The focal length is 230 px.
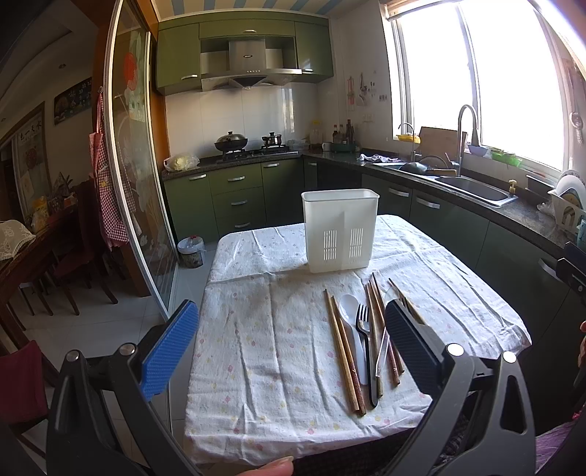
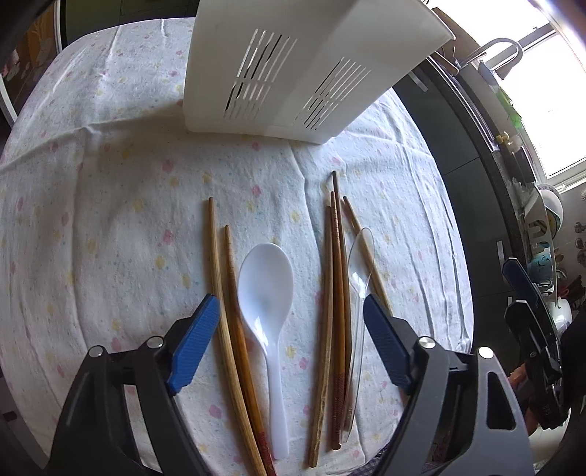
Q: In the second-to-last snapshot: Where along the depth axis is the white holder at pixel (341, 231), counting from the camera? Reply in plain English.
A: I'd estimate 0.417 meters.
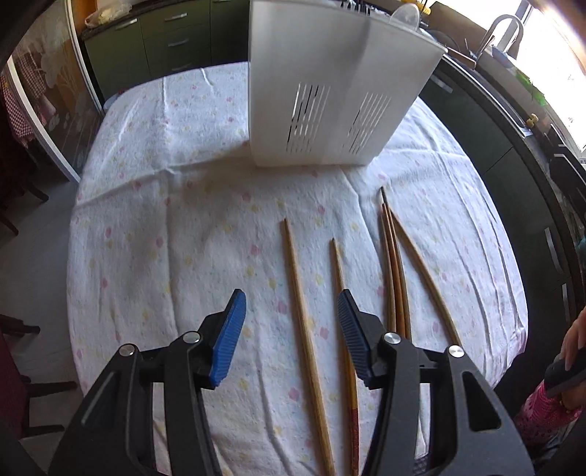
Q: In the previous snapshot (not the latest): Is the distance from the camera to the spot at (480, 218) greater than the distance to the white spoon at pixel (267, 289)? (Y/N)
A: Y.
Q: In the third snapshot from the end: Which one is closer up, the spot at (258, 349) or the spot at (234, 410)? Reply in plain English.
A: The spot at (234, 410) is nearer.
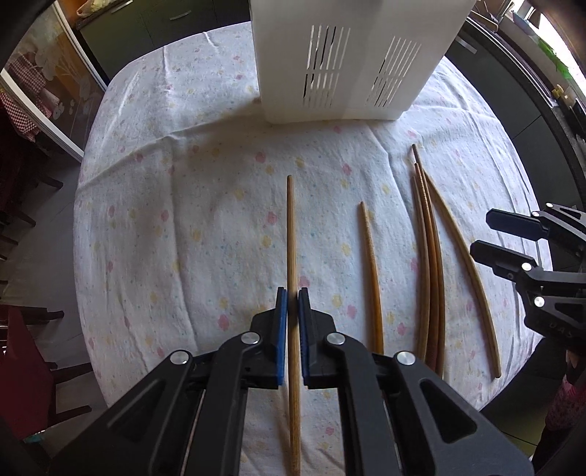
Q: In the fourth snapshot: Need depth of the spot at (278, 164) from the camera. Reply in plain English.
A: Around 0.163 meters.
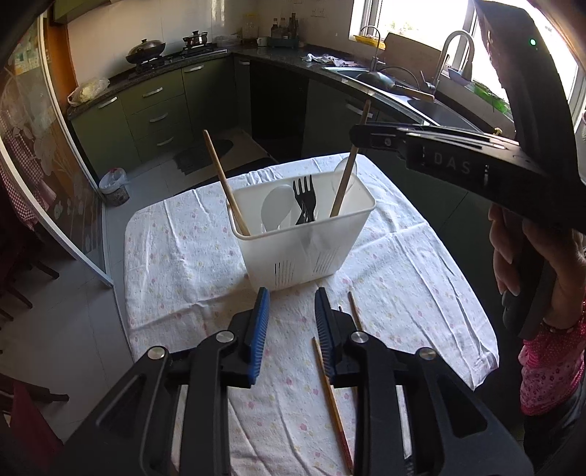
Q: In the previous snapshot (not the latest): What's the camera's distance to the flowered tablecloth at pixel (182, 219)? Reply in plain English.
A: Depth: 0.152 meters.
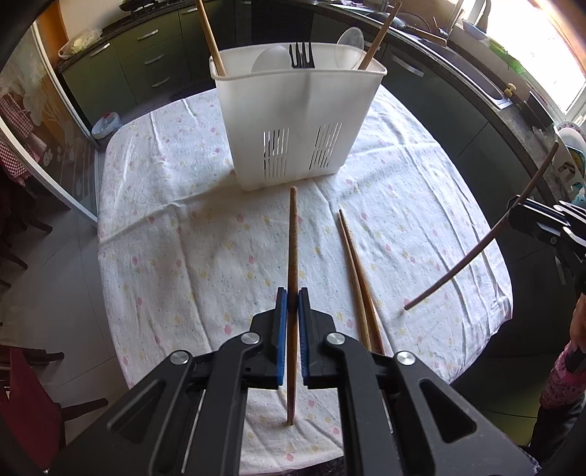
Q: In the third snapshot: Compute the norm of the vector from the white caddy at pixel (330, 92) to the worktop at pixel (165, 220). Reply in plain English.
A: I get 0.168 meters.
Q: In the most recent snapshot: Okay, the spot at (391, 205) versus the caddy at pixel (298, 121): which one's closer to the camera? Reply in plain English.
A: That's the caddy at pixel (298, 121).
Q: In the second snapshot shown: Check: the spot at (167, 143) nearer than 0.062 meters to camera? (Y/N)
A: N.
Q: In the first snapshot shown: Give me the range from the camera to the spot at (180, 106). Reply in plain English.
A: It's about 1.835 meters away.
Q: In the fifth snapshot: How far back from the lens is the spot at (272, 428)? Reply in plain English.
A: 0.212 meters, roughly.
